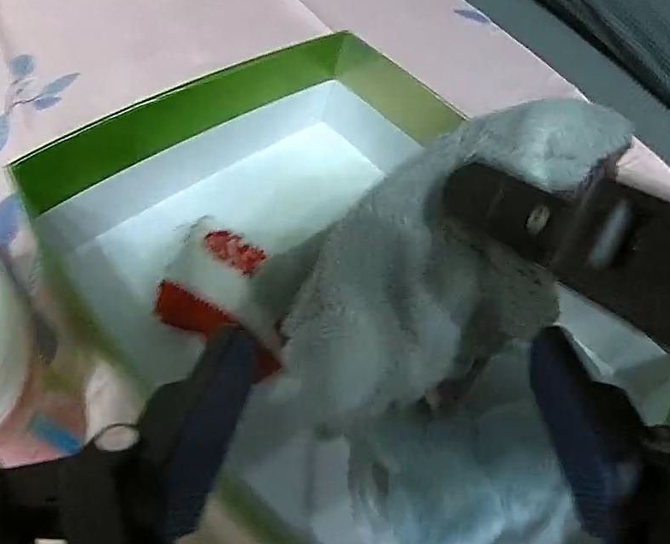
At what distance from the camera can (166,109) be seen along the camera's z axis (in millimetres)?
228

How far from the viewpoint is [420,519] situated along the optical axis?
17.1 centimetres

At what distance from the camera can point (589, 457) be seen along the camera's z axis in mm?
76

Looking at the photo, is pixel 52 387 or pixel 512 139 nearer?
pixel 512 139

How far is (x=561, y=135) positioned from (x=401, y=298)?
6.3cm

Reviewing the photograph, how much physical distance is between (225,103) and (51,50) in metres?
0.182

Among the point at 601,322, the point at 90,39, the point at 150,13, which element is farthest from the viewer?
the point at 150,13

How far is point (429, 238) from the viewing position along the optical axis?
13.6 centimetres

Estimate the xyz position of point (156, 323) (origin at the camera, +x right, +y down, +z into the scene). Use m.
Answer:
(-0.085, 0.026, 0.239)

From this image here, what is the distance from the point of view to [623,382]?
0.266m

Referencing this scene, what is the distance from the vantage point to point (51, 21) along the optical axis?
0.339 m

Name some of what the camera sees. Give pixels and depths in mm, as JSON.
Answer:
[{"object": "grey towel", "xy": [422, 302], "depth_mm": 140}, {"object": "green box", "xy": [191, 97], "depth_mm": 236}]

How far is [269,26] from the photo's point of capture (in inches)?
15.52

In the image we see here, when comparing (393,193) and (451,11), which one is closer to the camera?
(393,193)

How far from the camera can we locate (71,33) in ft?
1.100

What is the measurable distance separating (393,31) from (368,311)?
384 millimetres

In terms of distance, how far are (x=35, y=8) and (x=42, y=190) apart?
10.17 inches

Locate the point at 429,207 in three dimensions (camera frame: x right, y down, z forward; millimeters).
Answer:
(25, -17, 135)
